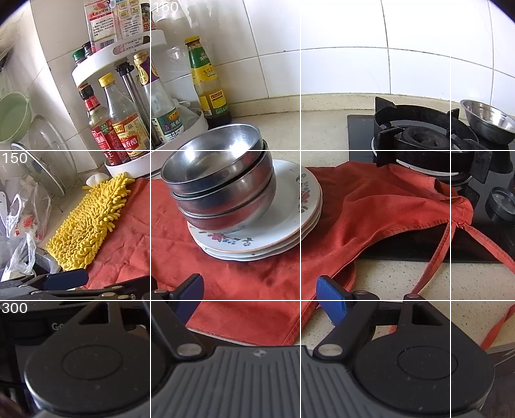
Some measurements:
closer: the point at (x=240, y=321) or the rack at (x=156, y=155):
The point at (x=240, y=321).
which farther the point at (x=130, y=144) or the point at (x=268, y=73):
The point at (x=268, y=73).
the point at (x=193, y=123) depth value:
53.2cm.
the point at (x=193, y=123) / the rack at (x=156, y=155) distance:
13.0cm.
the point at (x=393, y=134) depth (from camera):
28.5cm.
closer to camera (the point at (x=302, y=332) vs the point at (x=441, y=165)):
The point at (x=302, y=332).
